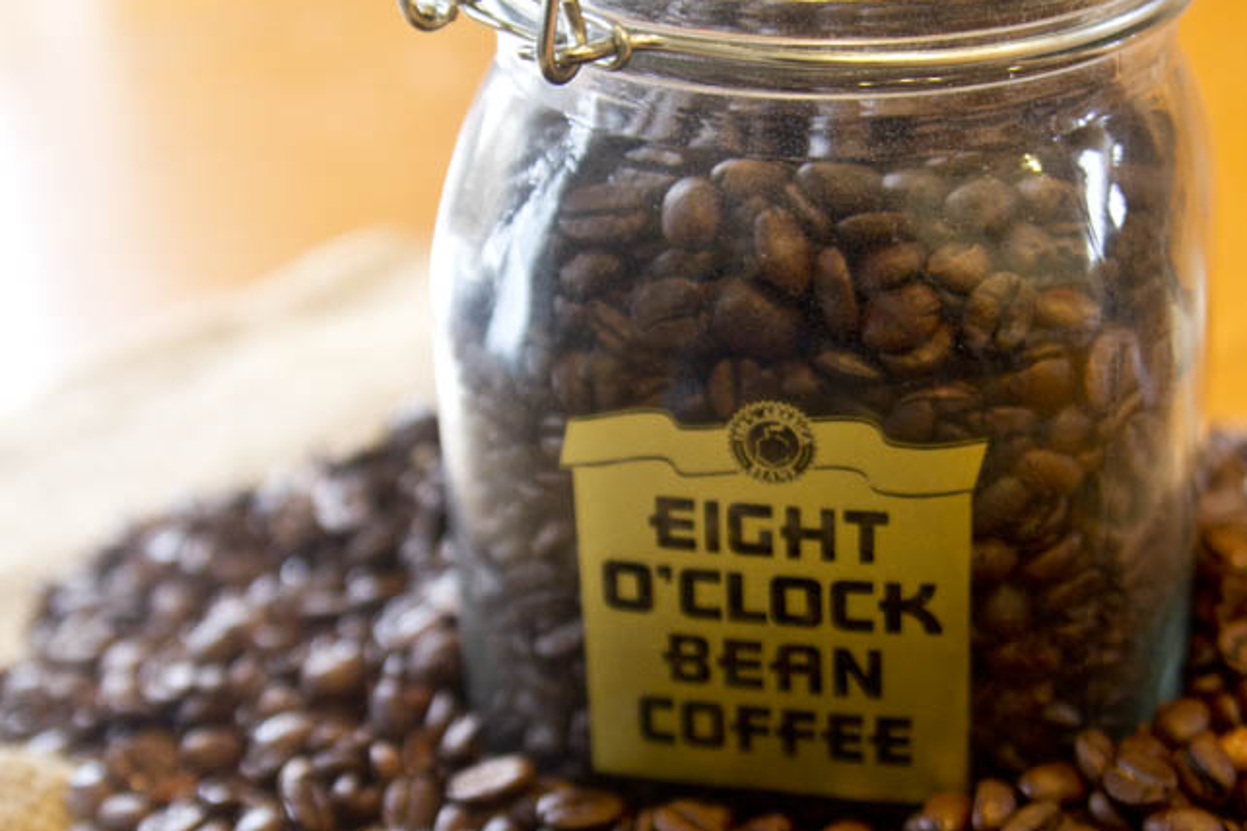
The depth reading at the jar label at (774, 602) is 489 millimeters.
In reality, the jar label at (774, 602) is 58 millimeters wide.
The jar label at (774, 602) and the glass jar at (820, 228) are 58 millimeters apart.
